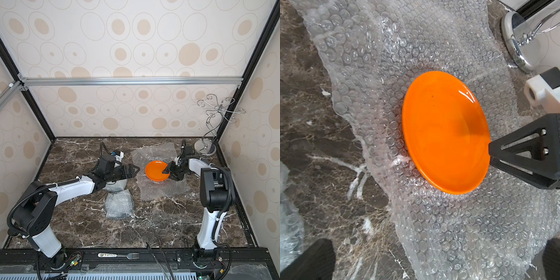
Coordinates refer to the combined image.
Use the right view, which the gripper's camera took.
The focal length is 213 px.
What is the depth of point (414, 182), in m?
0.237
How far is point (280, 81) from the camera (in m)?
0.177
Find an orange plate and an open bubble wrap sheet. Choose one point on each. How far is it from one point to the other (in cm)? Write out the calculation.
Orange plate: pixel (445, 135), depth ≈ 28.3 cm
Open bubble wrap sheet: pixel (399, 39), depth ≈ 27.8 cm
Offset in the image plane ≈ 13.2 cm
Depth offset = 28.3 - 27.8 = 0.5 cm
Distance = sqrt(offset in the image plane^2 + depth offset^2) = sqrt(13.2^2 + 0.5^2) = 13.2 cm
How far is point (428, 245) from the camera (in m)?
0.229
